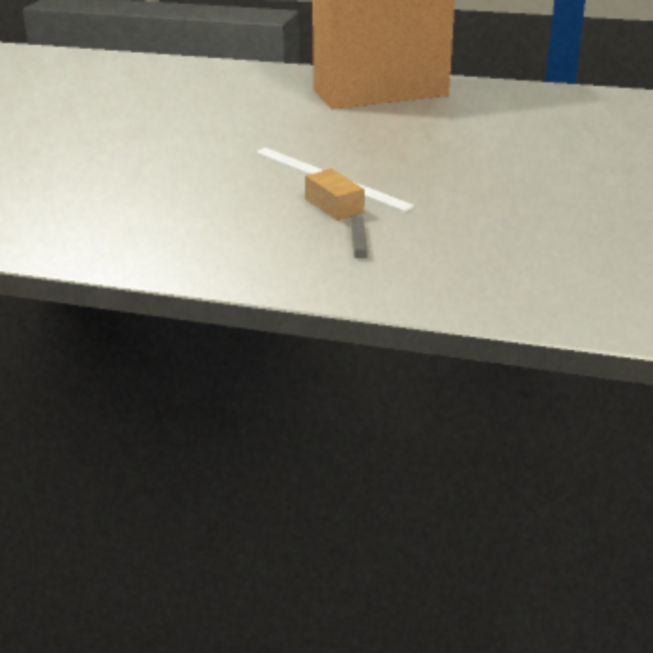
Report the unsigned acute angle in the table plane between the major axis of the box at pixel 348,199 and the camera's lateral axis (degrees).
57
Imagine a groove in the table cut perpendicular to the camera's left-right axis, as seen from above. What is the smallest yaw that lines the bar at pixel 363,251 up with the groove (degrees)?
2
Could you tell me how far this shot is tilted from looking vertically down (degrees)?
57
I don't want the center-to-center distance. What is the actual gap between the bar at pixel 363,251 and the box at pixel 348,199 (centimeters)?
1.8
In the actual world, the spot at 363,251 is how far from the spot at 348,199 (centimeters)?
10.3
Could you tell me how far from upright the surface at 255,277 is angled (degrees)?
90
